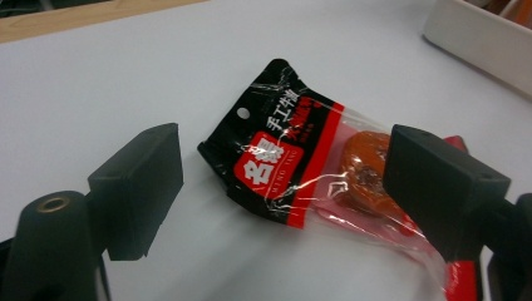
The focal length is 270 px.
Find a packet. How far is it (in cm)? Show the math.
Location: (294, 176)
Opposite edges: (230, 110), (477, 278)
Size in pixels = √((477 - 230)² + (278 - 110)²) = 299 px
Physical size ≈ 15.3 cm
Distance from the camera = focal length × physical size / size in pixels = 270 × 15.3 / 299 = 13.8 cm
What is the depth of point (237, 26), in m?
0.263
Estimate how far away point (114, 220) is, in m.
0.068
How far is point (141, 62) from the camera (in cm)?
21.0
